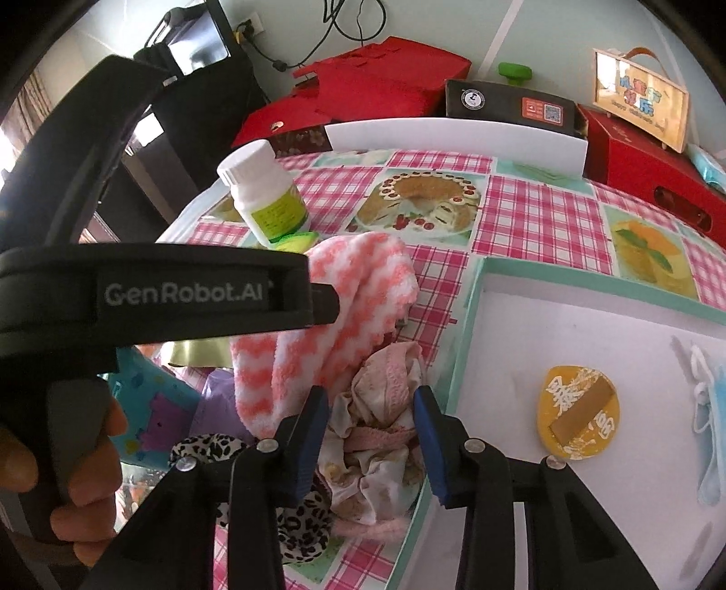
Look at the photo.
**Could you check which is nearer to the camera, pixel (x=245, y=359) or the yellow round tag at pixel (x=576, y=418)?**
yellow round tag at pixel (x=576, y=418)

**Next: depth of pixel (x=536, y=159) minus depth of pixel (x=353, y=379). (Unit: mm) Roughly is fine. Number only.**
147

**What depth would a depth sensor at the camera report for the crumpled pink lacy fabric at pixel (x=386, y=409)? (Unit: mm) Roughly is fine. Number only.**
118

**Depth of pixel (x=182, y=277) from the viewer? (Unit: mm) Roughly is fine. Number only.**
45

**whats closer to the camera pixel (x=565, y=497) or pixel (x=333, y=518)**
pixel (x=565, y=497)

**Estimate the real-world distance between pixel (x=182, y=277) and the crumpled pink lacy fabric at pixel (x=386, y=409). (Unit: mm) Roughly is fine. Number only.**
97

**Please tell me the depth of pixel (x=478, y=435) as seen from the camera. (Unit: mm) Roughly is fine. Number only.**
126

**What is the direct line distance between pixel (x=245, y=359) and the yellow round tag at pixel (x=576, y=418)? (Unit: mm) Roughly is fine. Number only.**
168

